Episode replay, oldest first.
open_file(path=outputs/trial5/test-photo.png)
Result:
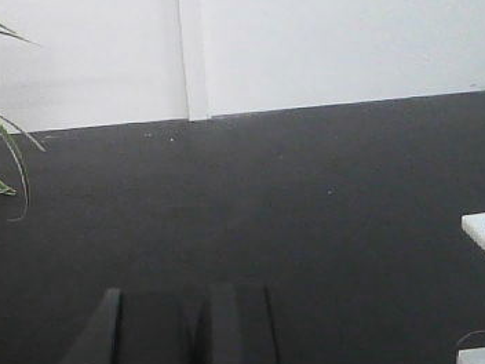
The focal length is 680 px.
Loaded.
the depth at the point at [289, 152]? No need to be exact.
Approximately 73 centimetres.
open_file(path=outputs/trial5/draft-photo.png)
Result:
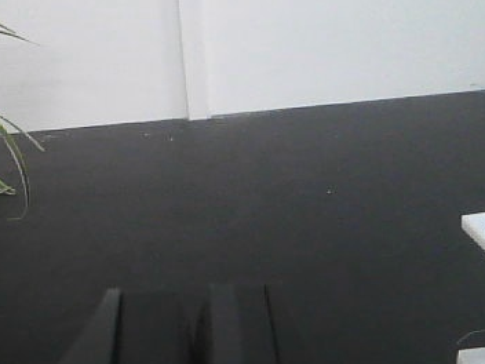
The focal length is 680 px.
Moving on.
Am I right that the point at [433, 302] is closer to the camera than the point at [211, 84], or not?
yes
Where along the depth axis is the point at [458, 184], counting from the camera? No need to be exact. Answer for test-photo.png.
I'd estimate 64 centimetres.
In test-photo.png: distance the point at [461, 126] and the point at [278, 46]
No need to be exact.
24 centimetres or so.
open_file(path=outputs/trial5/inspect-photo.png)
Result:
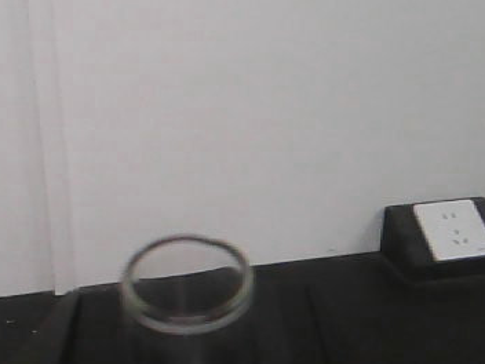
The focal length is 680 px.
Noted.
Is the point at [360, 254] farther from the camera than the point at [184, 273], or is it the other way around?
The point at [360, 254] sits farther back.
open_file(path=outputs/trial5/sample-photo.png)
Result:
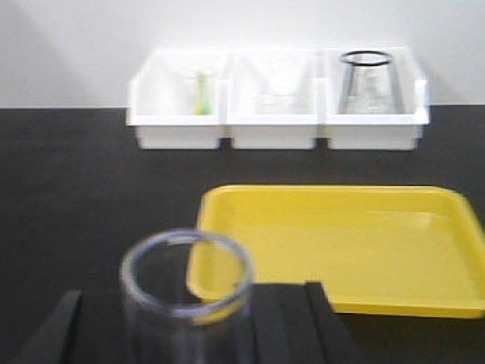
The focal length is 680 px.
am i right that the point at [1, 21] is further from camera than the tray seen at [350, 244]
yes
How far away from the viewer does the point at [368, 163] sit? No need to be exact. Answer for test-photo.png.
Close to 69 centimetres.
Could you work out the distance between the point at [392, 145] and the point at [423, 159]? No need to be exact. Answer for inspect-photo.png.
About 5 centimetres, straight-line.
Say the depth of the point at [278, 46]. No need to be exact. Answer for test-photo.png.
Its depth is about 85 centimetres.
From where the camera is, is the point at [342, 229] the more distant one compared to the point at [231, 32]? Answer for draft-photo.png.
no
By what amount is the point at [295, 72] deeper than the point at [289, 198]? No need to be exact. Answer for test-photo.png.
The gap is 25 centimetres.
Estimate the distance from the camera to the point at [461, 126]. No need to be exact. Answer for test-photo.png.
About 78 centimetres.
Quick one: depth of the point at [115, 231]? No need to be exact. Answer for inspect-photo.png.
About 84 centimetres from the camera.
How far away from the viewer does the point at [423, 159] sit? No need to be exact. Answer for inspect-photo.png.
93 centimetres, roughly.
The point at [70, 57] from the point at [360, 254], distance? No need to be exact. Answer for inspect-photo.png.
It comes to 47 centimetres.
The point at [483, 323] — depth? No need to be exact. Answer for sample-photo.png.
The depth is 70 centimetres.
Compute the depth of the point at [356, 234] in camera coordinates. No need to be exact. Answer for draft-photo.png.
Looks like 55 centimetres.
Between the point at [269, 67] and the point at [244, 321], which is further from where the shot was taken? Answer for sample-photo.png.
I think the point at [269, 67].
